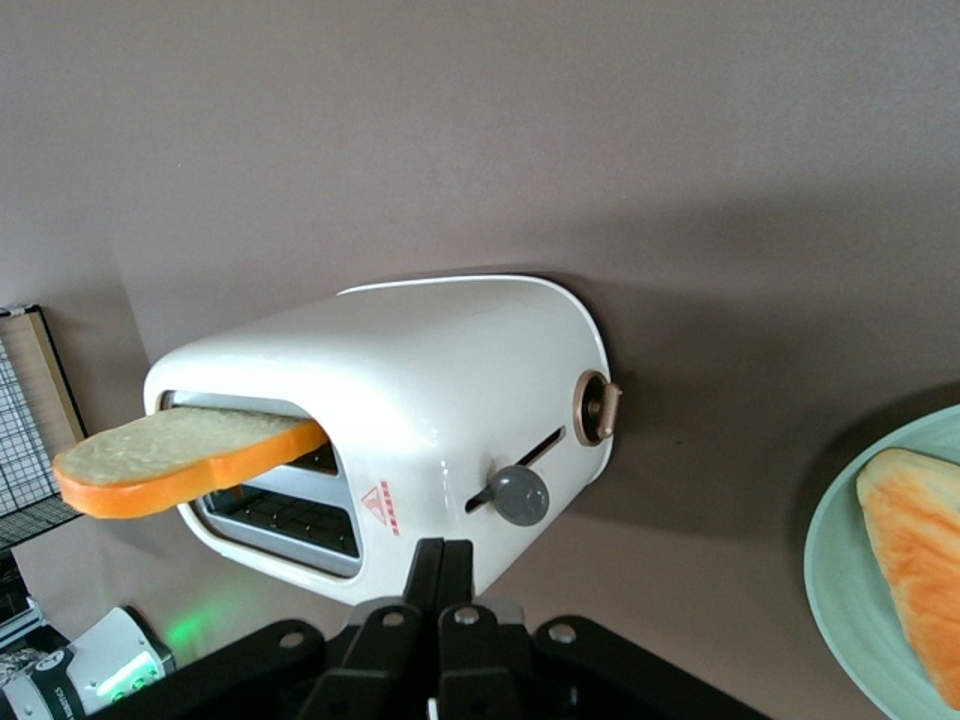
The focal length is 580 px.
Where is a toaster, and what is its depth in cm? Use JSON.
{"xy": [461, 396], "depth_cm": 22.3}
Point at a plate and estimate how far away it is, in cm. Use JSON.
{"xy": [851, 603], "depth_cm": 28.6}
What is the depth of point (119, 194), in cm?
58.4
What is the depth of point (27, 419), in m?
0.87
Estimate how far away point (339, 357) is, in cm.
22.9
